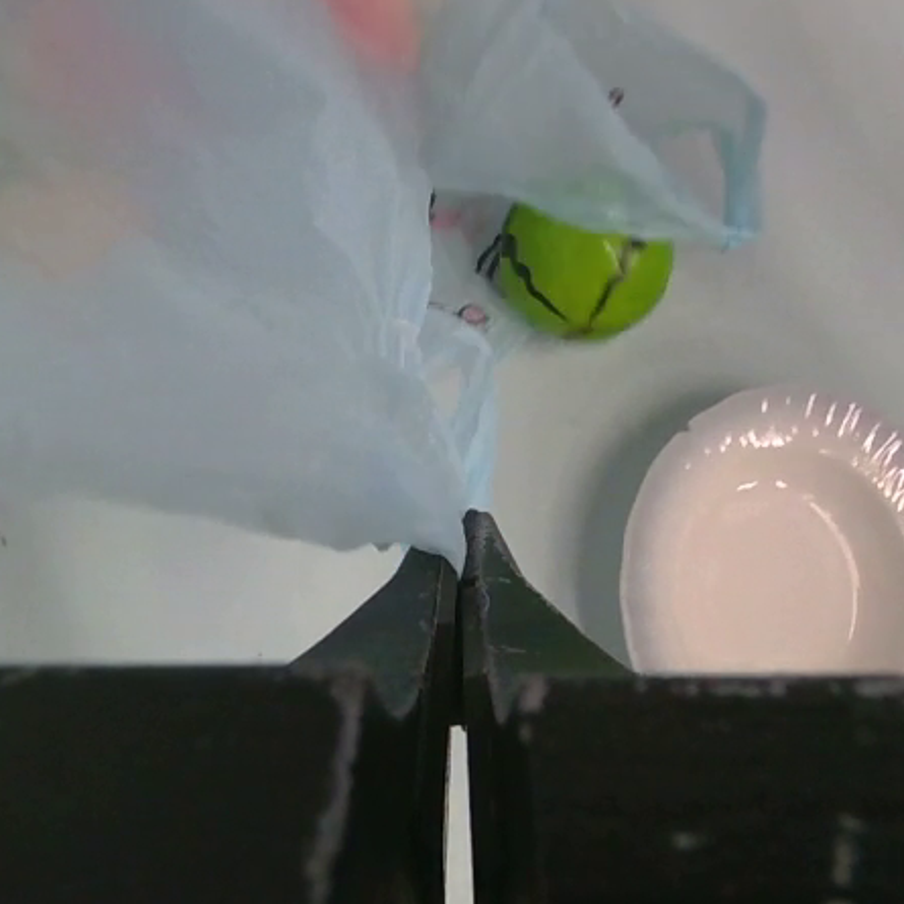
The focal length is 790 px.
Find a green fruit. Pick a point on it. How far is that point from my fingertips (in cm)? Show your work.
Where the fingertips would meet: pixel (462, 517), depth ≈ 14.9 cm
Green fruit: pixel (579, 285), depth ≈ 37.0 cm
Forward = object depth - fingertip depth = 37.0 - 14.9 = 22.1 cm
Right of the fingertips ≈ 5.2 cm
Down from the fingertips ≈ -8.2 cm
Total distance = sqrt(forward^2 + right^2 + down^2) = sqrt(22.1^2 + 5.2^2 + (-8.2)^2) = 24.1 cm
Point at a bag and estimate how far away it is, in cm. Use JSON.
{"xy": [120, 183], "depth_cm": 34.4}
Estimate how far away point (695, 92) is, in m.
0.46
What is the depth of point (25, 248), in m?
0.35
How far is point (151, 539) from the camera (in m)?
0.34
